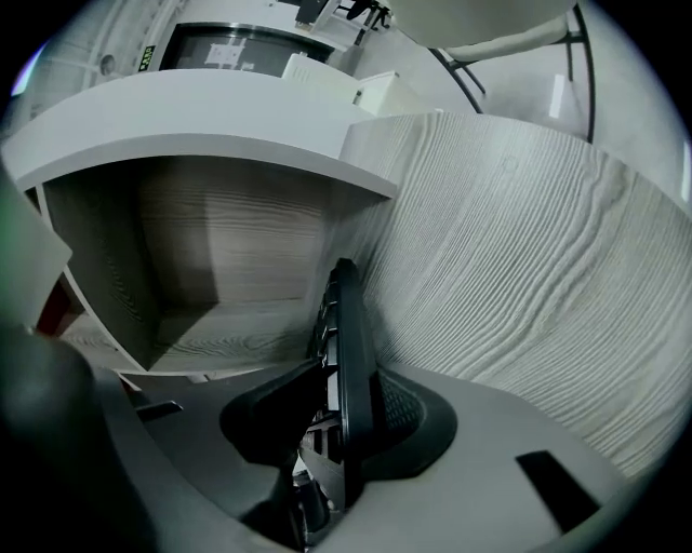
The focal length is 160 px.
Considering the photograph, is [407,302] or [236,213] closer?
[407,302]

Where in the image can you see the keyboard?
(345, 346)

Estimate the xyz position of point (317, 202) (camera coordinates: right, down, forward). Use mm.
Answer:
(-44, -114, 243)

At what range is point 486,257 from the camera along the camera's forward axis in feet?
0.232

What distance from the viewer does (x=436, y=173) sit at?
0.092 metres

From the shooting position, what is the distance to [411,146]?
10.7cm

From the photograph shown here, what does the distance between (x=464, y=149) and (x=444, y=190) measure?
3.0 cm

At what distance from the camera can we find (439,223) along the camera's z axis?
0.094 metres

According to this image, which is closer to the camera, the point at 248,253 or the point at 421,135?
the point at 421,135

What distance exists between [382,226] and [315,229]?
0.157 metres

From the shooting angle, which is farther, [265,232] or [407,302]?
[265,232]

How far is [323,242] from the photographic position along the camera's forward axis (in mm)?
249

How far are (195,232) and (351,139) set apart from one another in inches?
9.96

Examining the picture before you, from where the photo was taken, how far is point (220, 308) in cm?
25.0

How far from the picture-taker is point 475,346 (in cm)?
7.3

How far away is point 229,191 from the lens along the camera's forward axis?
17.8 centimetres

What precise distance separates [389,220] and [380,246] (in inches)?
0.96

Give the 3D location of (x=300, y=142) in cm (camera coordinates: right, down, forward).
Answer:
(-6.2, -18.1, 18.2)
